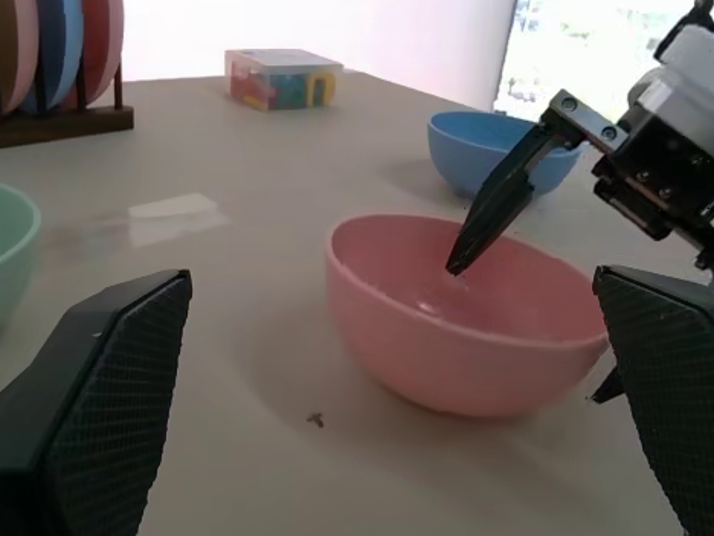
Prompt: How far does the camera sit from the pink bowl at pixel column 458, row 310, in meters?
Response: 0.316 m

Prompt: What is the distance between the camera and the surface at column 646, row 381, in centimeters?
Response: 9.1 cm

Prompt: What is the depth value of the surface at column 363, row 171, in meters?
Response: 0.556 m

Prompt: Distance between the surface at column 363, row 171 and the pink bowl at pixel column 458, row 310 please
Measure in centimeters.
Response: 26.9 cm

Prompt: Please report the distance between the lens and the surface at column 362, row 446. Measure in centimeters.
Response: 24.3 cm

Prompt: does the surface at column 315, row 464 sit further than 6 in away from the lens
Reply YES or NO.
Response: YES

